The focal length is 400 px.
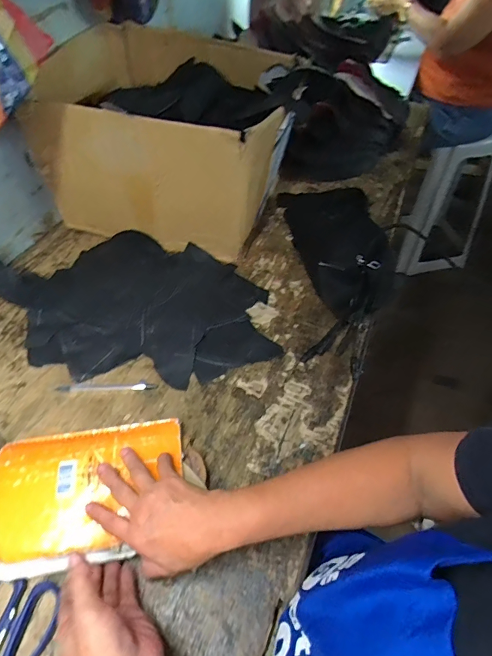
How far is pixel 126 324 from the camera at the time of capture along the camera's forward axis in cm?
61.0

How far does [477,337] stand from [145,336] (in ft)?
4.283

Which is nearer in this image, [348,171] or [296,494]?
[296,494]

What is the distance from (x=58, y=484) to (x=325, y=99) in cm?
78.8

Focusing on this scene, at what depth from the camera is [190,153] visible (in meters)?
0.556

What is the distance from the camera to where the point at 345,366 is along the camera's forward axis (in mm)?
576

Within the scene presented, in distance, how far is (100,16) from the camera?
2.395 ft

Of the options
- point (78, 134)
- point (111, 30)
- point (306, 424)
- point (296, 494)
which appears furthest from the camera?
point (111, 30)

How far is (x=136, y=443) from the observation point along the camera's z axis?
1.518 ft

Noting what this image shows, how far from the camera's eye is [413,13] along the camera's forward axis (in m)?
1.221

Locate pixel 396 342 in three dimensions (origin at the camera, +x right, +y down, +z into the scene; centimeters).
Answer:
(55.3, 5.3, 146.9)

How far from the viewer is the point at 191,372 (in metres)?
0.569

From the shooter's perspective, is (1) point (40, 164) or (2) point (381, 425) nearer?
(1) point (40, 164)

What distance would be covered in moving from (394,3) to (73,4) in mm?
1042

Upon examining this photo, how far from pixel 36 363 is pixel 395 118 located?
85.8 cm

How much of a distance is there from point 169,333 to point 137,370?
7.4cm

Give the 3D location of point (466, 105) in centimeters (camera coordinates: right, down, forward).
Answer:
(66.9, -67.5, 121.5)

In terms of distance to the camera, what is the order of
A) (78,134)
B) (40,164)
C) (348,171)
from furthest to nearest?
(348,171)
(40,164)
(78,134)

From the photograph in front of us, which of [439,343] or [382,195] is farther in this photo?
[439,343]

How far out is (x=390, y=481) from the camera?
349 millimetres

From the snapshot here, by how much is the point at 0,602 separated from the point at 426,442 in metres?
0.439

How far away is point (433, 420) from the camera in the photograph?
1477 mm

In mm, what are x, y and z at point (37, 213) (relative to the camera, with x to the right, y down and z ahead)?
(-386, -213, 742)
